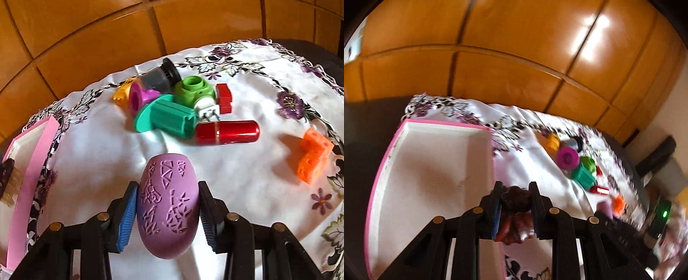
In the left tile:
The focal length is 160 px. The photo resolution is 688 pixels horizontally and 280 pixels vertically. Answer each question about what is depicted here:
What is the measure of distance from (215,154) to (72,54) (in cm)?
46.4

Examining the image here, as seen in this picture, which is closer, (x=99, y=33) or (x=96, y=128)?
(x=96, y=128)

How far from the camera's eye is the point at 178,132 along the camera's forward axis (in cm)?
18.8

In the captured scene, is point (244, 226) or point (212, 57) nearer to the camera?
point (244, 226)

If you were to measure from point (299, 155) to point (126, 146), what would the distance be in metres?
0.211

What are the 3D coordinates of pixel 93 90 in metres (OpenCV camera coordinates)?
(-0.184, -0.116, 0.343)

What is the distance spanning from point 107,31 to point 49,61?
0.202 m

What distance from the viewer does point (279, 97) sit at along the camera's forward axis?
20.8 cm

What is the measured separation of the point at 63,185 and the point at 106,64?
376mm

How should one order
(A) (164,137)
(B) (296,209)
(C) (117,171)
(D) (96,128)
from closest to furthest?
(B) (296,209) < (C) (117,171) < (A) (164,137) < (D) (96,128)

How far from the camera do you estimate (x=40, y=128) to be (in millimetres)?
279

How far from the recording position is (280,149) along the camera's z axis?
0.514 feet

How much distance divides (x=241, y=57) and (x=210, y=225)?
359 millimetres

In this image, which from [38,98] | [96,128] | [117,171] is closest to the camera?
[117,171]

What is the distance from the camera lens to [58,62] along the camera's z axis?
363mm

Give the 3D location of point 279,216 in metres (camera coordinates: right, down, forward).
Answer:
(0.095, 0.066, 0.111)

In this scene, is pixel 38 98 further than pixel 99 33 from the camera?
Yes

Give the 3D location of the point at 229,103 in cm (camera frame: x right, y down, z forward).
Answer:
(7.3, -4.7, 19.8)

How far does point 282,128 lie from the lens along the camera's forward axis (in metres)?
0.175

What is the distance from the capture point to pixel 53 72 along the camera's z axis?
37.6 centimetres

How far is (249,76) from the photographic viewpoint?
0.256 metres

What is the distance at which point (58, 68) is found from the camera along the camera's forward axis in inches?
14.78

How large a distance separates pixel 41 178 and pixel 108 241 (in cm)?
23.0
